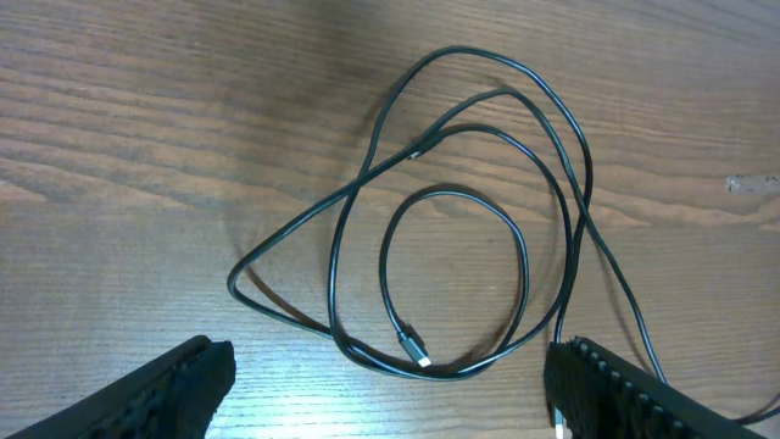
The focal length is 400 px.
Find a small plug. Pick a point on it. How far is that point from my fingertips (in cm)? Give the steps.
Where the fingertips would meet: at (389, 360), depth: about 9.5 cm
Small plug: at (410, 340), depth: about 27.8 cm
Ahead = object depth - fingertip depth = 27.8 - 9.5 = 18.3 cm
Right of the fingertips: about 1.3 cm
Down from the fingertips: about 5.1 cm
Total distance = sqrt(ahead^2 + right^2 + down^2) = sqrt(18.3^2 + 1.3^2 + 5.1^2) = 19.0 cm
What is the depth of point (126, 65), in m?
0.242
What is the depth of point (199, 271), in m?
0.248
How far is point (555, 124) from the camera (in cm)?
33.0
